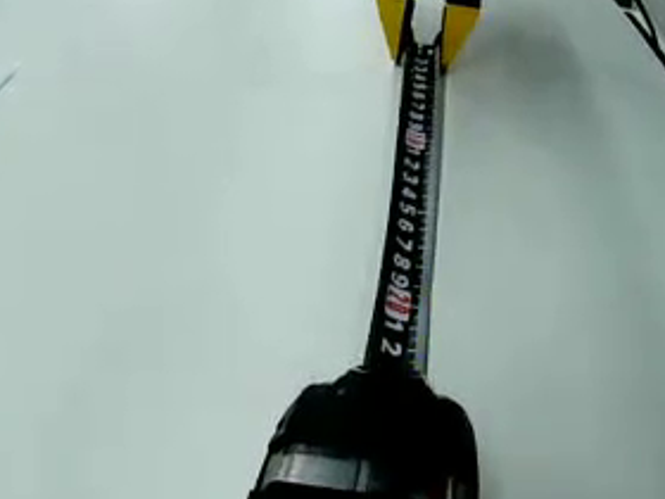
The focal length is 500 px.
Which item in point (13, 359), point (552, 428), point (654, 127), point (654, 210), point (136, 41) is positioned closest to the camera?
point (552, 428)

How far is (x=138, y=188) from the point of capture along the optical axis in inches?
10.16

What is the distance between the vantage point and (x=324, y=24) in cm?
36.9

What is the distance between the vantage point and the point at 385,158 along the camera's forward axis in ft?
0.849

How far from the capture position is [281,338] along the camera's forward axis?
19.5 centimetres

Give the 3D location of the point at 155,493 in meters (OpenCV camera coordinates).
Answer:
(-0.064, 0.084, 0.157)

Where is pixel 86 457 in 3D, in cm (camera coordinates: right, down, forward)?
(-9.5, 7.7, 16.6)

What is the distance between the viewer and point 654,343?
180 mm

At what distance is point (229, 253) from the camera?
0.224 meters

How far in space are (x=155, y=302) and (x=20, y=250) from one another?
0.100 metres

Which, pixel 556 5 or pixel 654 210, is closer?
pixel 654 210

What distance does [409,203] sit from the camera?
22.4 centimetres

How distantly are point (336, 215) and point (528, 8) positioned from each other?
30.6 centimetres

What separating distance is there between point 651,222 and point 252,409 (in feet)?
0.694

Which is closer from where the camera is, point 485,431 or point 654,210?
point 485,431

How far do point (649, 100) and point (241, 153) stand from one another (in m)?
0.276

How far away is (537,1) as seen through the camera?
1.330 feet

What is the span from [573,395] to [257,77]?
0.267 m

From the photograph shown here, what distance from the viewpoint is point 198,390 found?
0.598ft

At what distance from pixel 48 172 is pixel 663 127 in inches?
15.51

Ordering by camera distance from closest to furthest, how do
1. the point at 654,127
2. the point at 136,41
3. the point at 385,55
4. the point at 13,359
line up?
the point at 13,359 < the point at 654,127 < the point at 385,55 < the point at 136,41

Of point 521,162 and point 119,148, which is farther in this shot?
point 119,148

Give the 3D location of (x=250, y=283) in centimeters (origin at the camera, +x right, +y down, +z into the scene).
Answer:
(-3.5, 1.4, 21.3)
